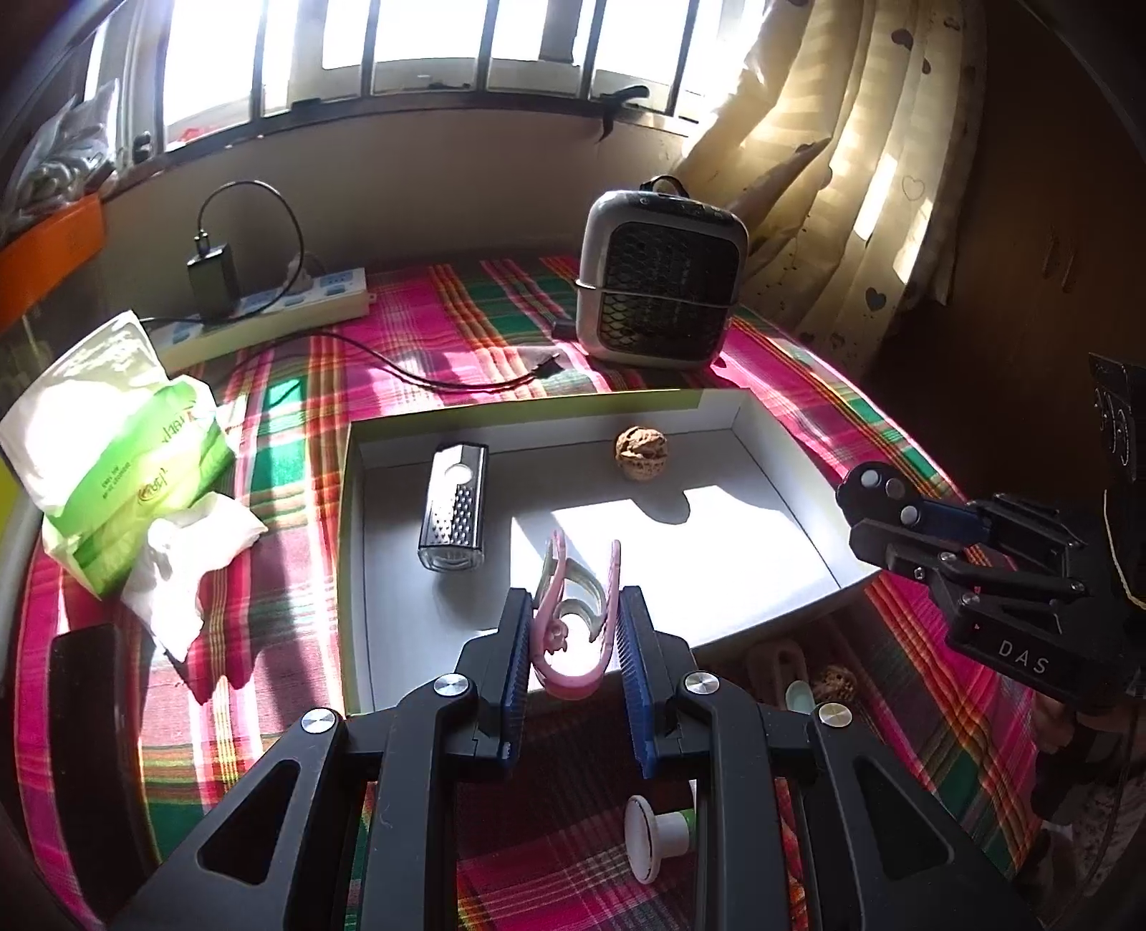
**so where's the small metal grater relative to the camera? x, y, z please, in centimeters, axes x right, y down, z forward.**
[-5.0, 0.9, 18.5]

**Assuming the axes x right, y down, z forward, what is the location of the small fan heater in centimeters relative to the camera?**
[6.0, -13.7, 27.6]

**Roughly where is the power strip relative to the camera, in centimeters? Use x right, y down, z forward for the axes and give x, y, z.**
[-25.0, -15.7, 30.6]

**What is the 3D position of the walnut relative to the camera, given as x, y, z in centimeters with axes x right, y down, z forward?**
[3.5, -1.7, 22.7]

